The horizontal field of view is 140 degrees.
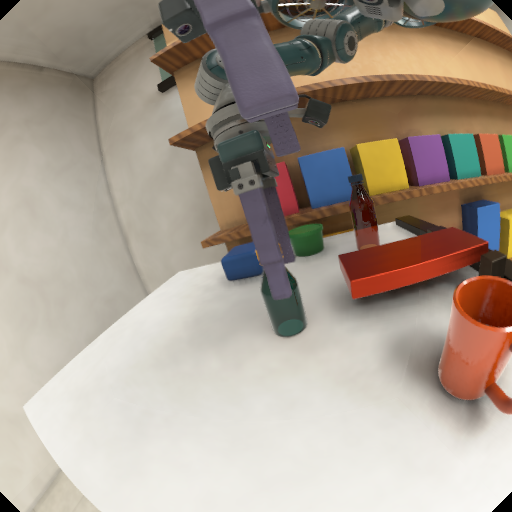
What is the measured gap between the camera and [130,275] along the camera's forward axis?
1701 mm

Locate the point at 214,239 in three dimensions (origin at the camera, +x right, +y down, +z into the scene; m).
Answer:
(-0.161, -0.064, 0.803)

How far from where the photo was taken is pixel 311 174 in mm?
705

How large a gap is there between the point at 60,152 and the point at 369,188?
2143mm

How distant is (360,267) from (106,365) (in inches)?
16.46

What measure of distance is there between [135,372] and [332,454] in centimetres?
27.0

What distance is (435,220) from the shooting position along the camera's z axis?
2.403 ft

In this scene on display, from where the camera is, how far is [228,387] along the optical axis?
0.19m

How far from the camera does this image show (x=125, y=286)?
1615mm

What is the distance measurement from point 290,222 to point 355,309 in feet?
1.68

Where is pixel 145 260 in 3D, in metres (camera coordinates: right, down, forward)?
(-1.009, 0.041, 1.736)

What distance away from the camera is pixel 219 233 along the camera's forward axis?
2.915ft

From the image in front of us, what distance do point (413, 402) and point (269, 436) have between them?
0.381 feet

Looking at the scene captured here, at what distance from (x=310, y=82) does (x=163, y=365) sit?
1060 millimetres

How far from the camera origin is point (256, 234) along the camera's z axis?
6.57 inches

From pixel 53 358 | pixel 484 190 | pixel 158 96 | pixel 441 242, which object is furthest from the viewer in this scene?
pixel 158 96

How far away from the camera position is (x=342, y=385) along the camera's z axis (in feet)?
0.49

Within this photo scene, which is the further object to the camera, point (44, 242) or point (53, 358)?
point (44, 242)

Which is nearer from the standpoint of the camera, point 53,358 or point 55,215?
point 53,358

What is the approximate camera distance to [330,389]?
149 mm

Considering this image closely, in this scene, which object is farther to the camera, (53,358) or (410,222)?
(53,358)

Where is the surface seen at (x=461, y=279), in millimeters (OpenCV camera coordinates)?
(290, 33, 193)

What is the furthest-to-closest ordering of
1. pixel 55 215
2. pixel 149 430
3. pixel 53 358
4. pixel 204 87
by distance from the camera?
pixel 55 215 → pixel 53 358 → pixel 204 87 → pixel 149 430
